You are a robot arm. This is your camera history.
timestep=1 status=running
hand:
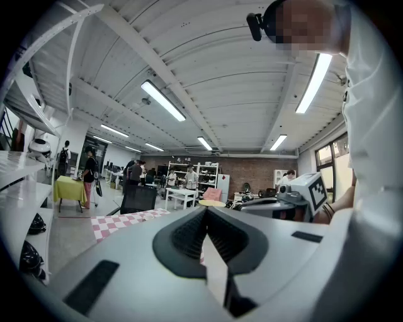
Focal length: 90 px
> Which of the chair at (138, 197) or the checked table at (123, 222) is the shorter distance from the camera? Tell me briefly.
Going with the checked table.
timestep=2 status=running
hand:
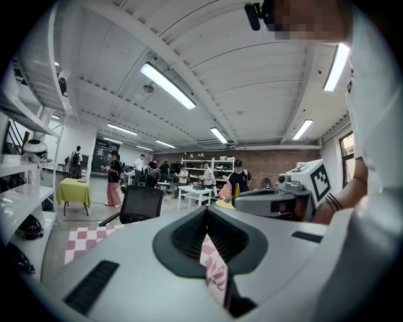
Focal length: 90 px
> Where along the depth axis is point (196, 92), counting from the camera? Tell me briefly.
Maybe 5.2 feet.
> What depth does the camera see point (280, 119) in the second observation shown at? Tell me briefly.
I'd estimate 7.2 feet.
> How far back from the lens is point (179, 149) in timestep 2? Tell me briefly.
That's 17.3 feet.
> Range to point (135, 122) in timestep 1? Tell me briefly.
10.2 feet.
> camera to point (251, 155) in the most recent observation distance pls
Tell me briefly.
About 13.4 feet from the camera.
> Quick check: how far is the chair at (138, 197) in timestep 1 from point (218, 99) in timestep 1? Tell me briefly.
They're about 7.8 feet apart.
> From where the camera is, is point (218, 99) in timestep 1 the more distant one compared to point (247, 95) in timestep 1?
yes
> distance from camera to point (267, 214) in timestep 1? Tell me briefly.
0.5 feet, roughly.
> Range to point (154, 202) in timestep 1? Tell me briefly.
Close to 4.0 feet.
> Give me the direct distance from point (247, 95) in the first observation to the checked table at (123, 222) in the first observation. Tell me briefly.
Roughly 8.6 feet in a straight line.
